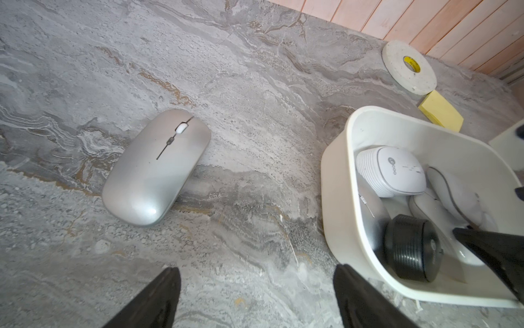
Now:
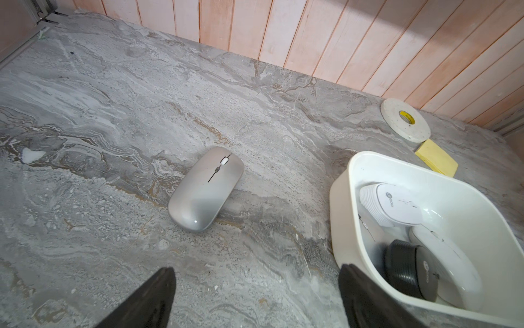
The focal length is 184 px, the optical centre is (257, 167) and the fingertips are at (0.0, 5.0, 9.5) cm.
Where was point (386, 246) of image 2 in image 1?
[387, 222]
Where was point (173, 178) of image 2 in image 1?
[112, 156]
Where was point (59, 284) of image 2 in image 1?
out of view
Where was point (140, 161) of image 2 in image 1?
[60, 135]
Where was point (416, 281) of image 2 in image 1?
[421, 264]
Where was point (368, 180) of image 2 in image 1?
[367, 143]
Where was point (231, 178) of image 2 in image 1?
[195, 150]
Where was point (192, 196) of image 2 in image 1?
[137, 178]
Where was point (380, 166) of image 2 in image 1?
[383, 125]
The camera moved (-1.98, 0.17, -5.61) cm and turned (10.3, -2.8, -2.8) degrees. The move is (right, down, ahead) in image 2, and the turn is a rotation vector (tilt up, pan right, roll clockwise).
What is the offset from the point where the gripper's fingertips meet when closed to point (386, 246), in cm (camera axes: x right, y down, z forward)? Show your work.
Same point in image 1: (387, 222)
Lens distortion: small, but non-square pixels can throw off triangulation
Estimated depth: about 23.3 cm
Right of the camera: about 16.5 cm
Down from the camera: about 9.3 cm
From the fingertips = (right, down, depth) - fingertips = (16.5, 9.3, 23.3) - (0.0, 5.0, 9.5) = (16.5, 4.3, 13.8) cm
Would the fingertips close on that exact spot? no
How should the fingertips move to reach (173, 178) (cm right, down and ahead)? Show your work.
Same point in image 1: (112, 156)
Lens distortion: small
Without the rotation = (112, 156) rotated by (-10.3, 2.8, 2.8) degrees = (126, 182)
Parallax in x = 126 - 173 = -47 px
Pixels from centre = 126 - 257 = -131 px
Depth = (focal length * move right - pixels from centre * move ahead) / parallax = (184 * (-1.98) - (-131) * (-5.61)) / (-47) = (-364.32 - 734.91) / (-47) = -1099.23 / (-47) = 23.4 cm
Right of the camera = (x - centre x) * depth / focal length = (173 - 257) * 23.4 / 184 = -10.7 cm
Down from the camera = (y - centre y) * depth / focal length = (178 - 167) * 23.4 / 184 = 1.4 cm
From the fingertips = (right, down, depth) - fingertips = (-10.7, 1.4, 23.4) - (0.0, 5.0, 9.5) = (-10.7, -3.6, 13.9) cm
Would the fingertips close on that exact spot? no
